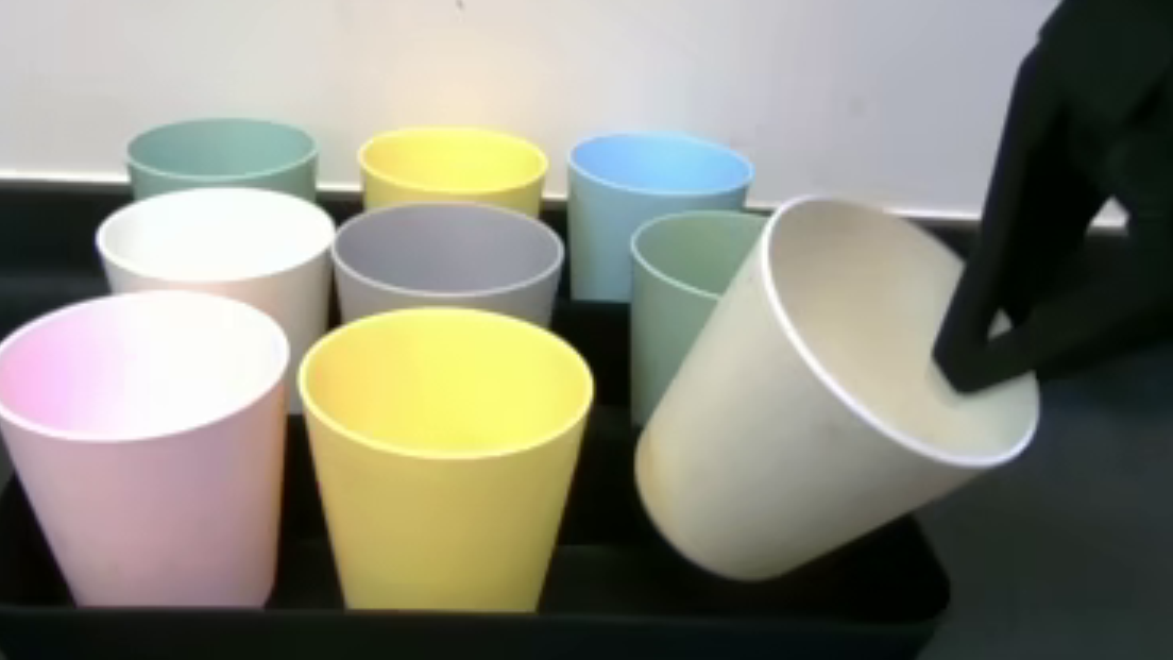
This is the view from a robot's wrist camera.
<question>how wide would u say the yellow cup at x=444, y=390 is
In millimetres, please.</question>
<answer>About 63 millimetres.</answer>
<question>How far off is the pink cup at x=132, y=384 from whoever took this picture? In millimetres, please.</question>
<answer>Maybe 285 millimetres.</answer>
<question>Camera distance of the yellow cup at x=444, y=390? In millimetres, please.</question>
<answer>Maybe 293 millimetres.</answer>
